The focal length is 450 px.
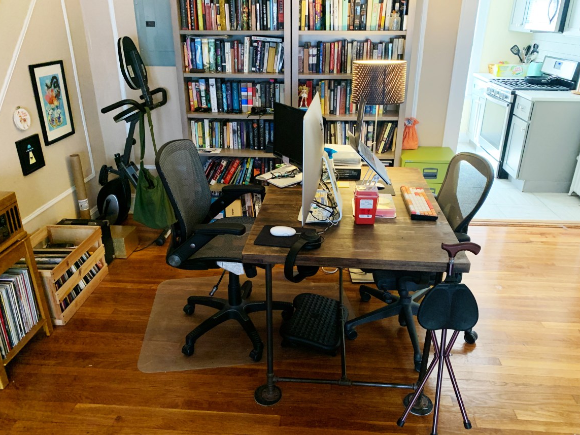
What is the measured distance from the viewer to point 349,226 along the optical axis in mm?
2099

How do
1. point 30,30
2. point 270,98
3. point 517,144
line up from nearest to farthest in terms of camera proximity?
point 30,30 < point 270,98 < point 517,144

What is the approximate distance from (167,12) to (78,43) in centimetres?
73

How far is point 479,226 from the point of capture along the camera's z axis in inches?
153

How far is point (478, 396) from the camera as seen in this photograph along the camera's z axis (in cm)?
217

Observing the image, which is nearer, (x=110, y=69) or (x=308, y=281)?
(x=308, y=281)

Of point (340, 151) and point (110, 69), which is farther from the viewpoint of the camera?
point (110, 69)

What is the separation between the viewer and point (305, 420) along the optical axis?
2037 millimetres

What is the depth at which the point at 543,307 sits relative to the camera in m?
2.83

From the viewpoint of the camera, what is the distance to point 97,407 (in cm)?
210

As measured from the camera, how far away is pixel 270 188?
8.54 ft

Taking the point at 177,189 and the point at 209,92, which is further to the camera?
the point at 209,92

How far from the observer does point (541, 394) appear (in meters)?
2.18

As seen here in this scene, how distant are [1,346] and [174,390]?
2.87ft

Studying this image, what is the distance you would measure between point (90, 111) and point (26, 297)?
1.88 meters

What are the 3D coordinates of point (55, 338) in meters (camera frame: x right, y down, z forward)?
(-1.34, 0.69, 2.56)

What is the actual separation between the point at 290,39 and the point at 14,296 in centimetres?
247

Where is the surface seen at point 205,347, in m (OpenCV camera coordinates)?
(-0.47, 0.73, 2.50)

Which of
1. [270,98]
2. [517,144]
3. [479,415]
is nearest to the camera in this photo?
[479,415]

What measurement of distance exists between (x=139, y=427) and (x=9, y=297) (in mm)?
935

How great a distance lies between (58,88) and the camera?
322 cm

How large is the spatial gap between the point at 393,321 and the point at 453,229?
709mm

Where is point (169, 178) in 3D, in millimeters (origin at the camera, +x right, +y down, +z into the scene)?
(-582, -187, 2173)
